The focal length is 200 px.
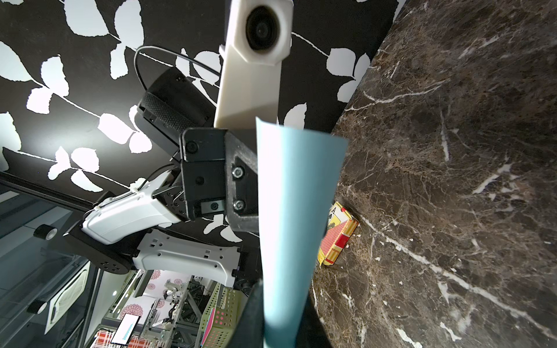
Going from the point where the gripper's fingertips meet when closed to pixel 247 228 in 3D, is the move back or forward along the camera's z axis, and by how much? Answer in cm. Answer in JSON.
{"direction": "forward", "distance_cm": 2.4}

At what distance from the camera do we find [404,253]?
0.26 meters

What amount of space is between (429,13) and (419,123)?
0.26 meters

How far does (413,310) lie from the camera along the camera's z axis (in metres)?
0.23

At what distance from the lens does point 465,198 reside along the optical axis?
0.735 ft

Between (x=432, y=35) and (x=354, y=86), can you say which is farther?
(x=354, y=86)

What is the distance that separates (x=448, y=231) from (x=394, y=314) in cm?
11.5

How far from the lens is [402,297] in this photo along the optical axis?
0.804 ft

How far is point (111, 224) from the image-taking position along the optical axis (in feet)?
0.98

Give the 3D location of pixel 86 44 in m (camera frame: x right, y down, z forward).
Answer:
(-0.496, -0.330, 0.510)

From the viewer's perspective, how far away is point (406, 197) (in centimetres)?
29.0

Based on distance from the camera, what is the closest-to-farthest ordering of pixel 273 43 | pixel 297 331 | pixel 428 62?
pixel 297 331 < pixel 273 43 < pixel 428 62

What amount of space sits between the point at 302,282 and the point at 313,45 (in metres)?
0.64

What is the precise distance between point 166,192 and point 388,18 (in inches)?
27.75

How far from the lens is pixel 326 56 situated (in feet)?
1.89

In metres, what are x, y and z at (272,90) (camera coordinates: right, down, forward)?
(-0.002, -0.049, 0.115)

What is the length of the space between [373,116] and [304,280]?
1.517ft

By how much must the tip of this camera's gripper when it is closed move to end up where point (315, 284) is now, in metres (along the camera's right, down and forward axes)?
(0.081, 0.154, 0.309)

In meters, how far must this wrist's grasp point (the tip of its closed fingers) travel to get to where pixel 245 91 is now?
0.10

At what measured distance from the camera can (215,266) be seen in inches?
15.32

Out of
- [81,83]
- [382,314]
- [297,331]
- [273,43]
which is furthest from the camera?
[81,83]

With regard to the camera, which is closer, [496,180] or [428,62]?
[496,180]

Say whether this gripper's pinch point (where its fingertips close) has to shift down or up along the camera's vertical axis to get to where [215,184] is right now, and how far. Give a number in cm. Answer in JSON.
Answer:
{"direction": "up", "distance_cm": 4.7}

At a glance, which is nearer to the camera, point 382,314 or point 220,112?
point 220,112

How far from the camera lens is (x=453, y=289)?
20.3cm

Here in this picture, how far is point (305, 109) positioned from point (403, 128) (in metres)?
0.33

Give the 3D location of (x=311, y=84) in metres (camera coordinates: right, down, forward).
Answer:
(0.111, -0.272, 0.600)
